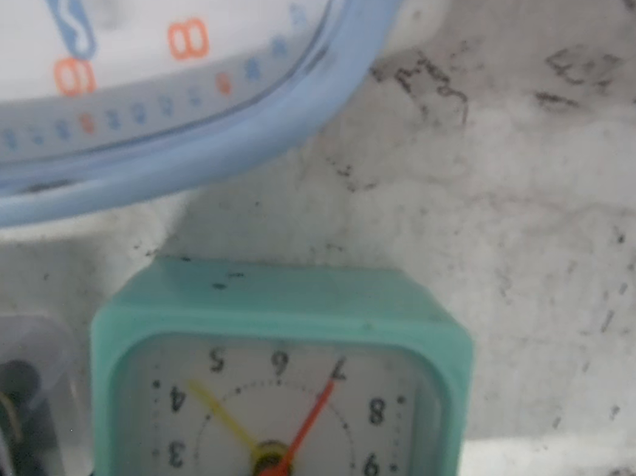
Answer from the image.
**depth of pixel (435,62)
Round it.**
About 3 inches.

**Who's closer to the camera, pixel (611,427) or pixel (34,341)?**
Pixel (34,341).

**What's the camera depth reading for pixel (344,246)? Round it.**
About 4 inches.

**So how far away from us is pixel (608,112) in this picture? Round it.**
About 3 inches.

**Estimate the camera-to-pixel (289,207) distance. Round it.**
About 3 inches.

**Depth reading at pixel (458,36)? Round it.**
About 3 inches.

